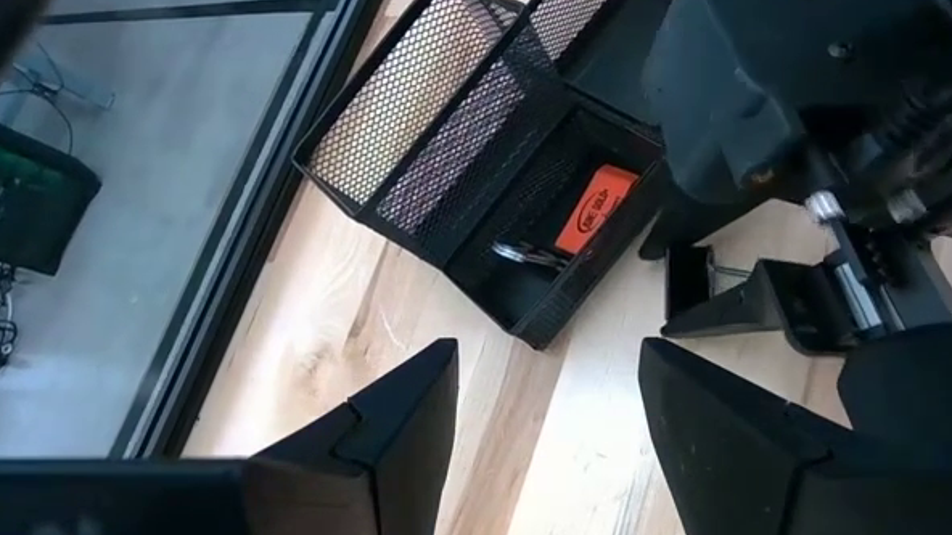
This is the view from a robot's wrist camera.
Is the clip @ (526, 256) at a distance of less than 30cm from the tips of the gripper fingers? Yes or no? -> Yes
